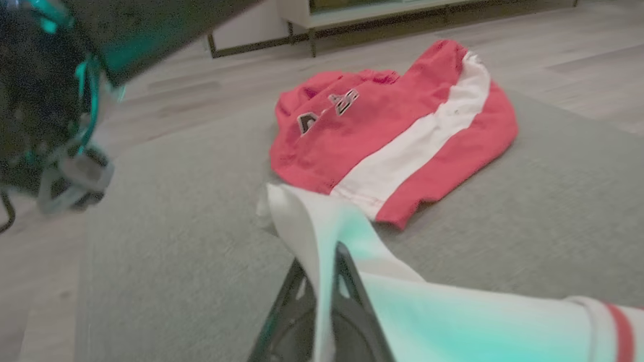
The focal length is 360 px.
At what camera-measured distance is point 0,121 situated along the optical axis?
0.237ft

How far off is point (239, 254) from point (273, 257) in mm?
24

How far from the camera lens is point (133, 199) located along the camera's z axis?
0.313m

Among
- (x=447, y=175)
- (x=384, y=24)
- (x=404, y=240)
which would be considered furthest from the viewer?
(x=384, y=24)

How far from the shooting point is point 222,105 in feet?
5.023

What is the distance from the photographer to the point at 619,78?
1.405 meters

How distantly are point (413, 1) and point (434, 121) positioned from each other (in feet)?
6.320

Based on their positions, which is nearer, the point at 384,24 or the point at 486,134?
the point at 486,134

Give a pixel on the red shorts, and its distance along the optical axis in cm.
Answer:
(389, 124), 30.4 cm

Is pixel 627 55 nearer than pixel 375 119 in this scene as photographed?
No

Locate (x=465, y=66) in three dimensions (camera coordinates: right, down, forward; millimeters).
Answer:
(149, -119, 389)

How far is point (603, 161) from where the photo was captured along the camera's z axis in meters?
0.276

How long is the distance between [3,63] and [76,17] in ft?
0.058

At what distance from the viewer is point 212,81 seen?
5.899 feet

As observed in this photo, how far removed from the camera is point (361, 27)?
235.0 cm

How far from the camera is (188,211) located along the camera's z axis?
0.911 feet

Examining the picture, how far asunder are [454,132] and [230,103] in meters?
1.362

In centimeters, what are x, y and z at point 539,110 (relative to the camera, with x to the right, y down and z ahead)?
(22.1, -7.1, 37.3)
